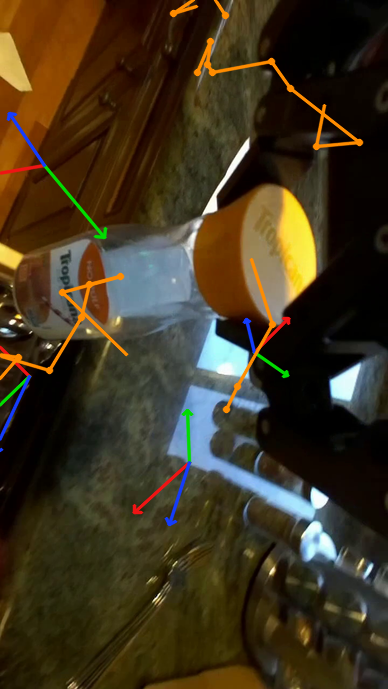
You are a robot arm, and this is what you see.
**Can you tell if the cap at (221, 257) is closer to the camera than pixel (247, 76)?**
yes

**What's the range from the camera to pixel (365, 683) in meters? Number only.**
0.424

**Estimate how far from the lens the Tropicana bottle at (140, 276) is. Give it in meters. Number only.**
0.164

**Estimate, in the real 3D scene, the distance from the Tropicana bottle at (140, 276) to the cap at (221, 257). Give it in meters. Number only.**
0.043

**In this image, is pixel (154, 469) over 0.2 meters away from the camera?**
yes

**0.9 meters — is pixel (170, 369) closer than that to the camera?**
yes

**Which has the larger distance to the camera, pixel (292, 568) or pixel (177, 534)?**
pixel (292, 568)

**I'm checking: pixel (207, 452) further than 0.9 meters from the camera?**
no

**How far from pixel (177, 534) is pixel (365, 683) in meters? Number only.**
0.253

